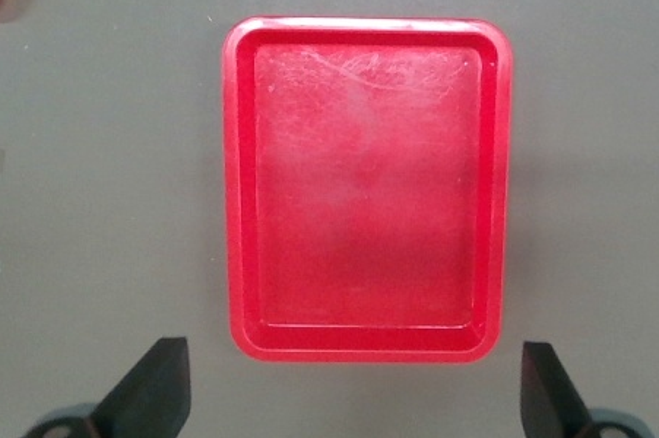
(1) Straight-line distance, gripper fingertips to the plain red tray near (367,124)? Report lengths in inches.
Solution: 15.6
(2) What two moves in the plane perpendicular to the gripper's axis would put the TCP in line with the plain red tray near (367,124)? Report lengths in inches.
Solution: left by 0.6, then up by 1.5
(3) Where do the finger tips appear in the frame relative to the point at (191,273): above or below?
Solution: below
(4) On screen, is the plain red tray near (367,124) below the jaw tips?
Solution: no
